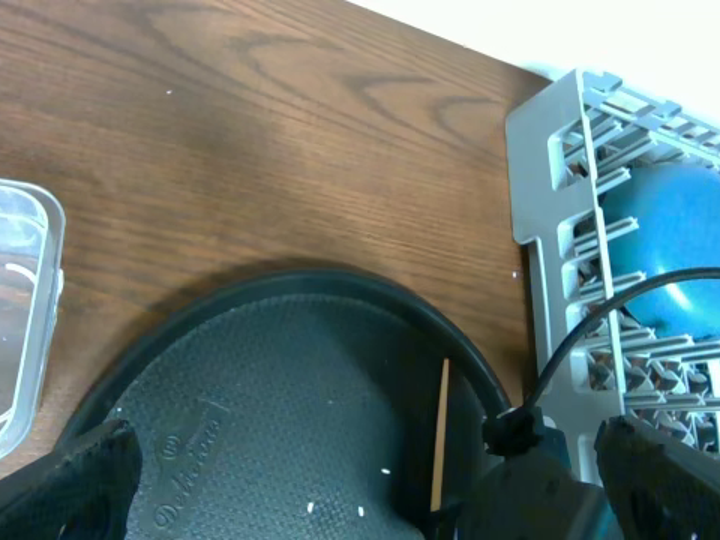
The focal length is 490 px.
Measure the surface at (332,489) to the surface at (287,240), straight line. -> Approx. 194mm.
What's the distance between the surface at (441,27) and the surface at (617,129)? -> Approx. 225mm.
If I'm looking through this camera, how far away is the surface at (332,489)? -> Approx. 355mm.
If you measured straight from the surface at (53,134) to the surface at (330,104) with a ruler, what would you get? -> Approx. 228mm.
